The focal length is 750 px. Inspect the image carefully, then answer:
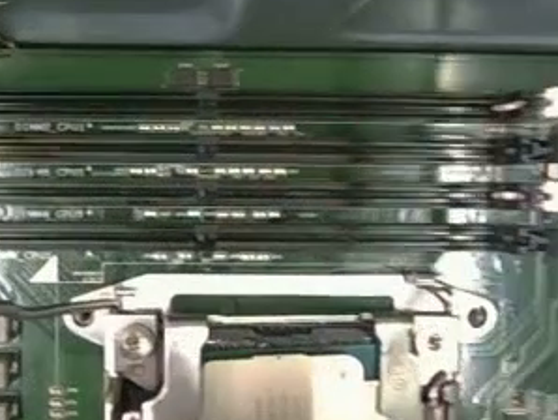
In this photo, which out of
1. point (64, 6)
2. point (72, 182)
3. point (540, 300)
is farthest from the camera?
point (540, 300)

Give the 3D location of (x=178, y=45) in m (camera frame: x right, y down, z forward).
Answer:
(-0.024, -0.039, 0.176)

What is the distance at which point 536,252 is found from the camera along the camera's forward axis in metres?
0.176

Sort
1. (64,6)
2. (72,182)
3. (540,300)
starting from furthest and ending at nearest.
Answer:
(540,300) → (72,182) → (64,6)

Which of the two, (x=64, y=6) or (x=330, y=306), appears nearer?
(x=64, y=6)

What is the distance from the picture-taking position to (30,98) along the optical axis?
16.9cm

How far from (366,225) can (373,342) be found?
0.027 m

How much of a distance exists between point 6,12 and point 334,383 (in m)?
0.111

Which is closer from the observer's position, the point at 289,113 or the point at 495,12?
the point at 495,12

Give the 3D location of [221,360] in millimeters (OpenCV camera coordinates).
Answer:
(-13, 35, 171)

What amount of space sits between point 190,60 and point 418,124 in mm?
56

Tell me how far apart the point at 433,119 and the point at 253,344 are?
6.8cm

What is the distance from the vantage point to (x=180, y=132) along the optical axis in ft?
0.574

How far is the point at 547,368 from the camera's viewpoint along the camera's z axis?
0.192 meters

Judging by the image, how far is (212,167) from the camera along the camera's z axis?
0.578 feet

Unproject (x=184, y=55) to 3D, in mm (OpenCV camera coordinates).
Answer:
(-23, -37, 175)

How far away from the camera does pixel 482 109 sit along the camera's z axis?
7.25 inches

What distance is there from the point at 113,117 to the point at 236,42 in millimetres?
34

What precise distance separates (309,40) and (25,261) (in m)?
0.085

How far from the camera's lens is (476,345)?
189 mm

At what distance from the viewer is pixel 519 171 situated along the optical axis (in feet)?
0.595

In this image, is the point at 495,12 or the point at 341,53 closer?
the point at 495,12

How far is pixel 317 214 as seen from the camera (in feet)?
0.592
